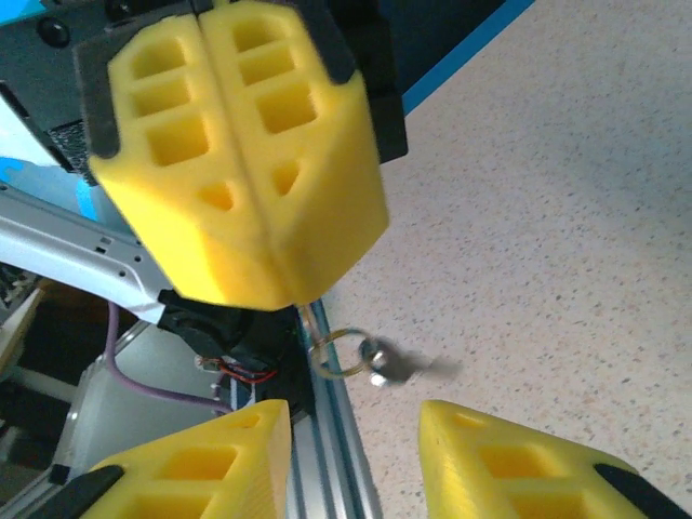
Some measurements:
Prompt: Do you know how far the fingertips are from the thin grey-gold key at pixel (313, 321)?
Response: about 36.6 centimeters

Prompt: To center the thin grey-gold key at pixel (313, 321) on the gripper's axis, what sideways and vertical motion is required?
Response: 4.0 centimeters left / 18.5 centimeters down

